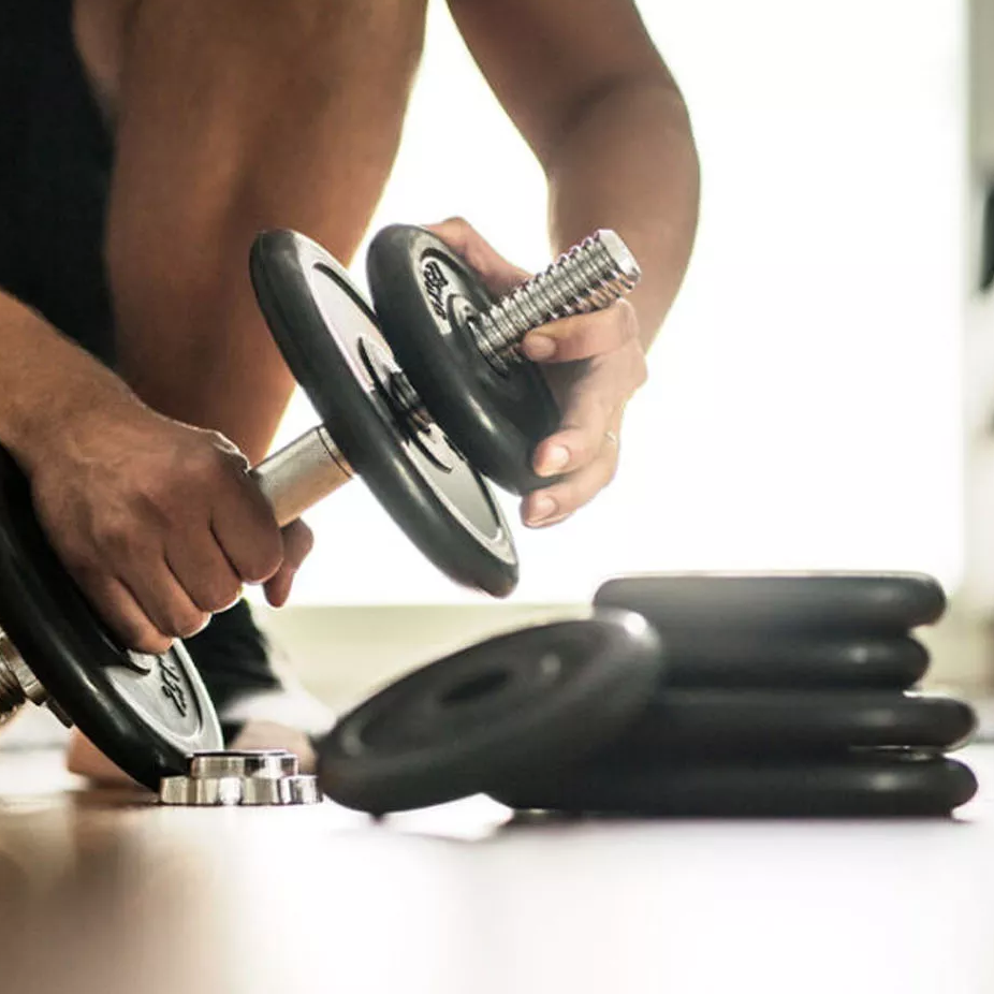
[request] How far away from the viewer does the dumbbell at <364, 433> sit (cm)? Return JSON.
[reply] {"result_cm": 88.5}
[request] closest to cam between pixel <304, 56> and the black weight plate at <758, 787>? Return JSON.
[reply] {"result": "black weight plate at <758, 787>"}
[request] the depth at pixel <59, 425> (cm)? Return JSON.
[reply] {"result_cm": 100.2}
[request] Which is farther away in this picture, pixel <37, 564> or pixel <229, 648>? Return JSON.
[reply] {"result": "pixel <229, 648>"}
